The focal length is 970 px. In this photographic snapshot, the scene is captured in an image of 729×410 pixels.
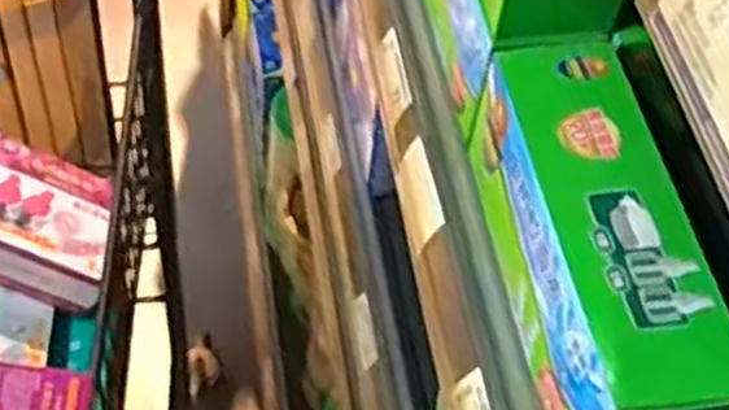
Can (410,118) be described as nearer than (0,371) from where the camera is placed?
No

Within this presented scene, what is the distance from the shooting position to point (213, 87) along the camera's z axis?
201.2cm

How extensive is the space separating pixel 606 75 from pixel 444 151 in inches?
4.75

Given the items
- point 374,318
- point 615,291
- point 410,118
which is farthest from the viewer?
point 374,318

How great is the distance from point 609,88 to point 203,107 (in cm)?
162.1

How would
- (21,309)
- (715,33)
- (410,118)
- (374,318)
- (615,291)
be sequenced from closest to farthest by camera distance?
(715,33) < (615,291) < (410,118) < (21,309) < (374,318)

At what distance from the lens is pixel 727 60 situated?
244mm

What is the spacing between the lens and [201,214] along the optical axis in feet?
6.924

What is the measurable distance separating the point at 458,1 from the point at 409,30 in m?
0.096

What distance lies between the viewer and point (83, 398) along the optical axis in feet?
1.828

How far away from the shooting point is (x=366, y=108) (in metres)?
0.823

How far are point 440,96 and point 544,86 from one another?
4.57 inches

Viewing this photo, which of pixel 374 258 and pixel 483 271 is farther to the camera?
pixel 374 258

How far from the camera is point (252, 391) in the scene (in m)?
1.663

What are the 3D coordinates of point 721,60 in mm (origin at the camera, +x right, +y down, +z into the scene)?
(84, -34, 245)

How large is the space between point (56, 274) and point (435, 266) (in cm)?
28.7

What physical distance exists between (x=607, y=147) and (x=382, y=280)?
416 mm

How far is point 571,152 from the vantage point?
445 mm

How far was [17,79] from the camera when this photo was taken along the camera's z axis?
2.799 feet

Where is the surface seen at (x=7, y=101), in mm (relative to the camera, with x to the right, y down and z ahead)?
(-332, -96, 868)

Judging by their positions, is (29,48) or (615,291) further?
(29,48)

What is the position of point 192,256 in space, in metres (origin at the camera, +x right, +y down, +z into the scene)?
(-0.384, 0.114, 2.125)

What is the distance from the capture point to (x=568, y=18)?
498 mm
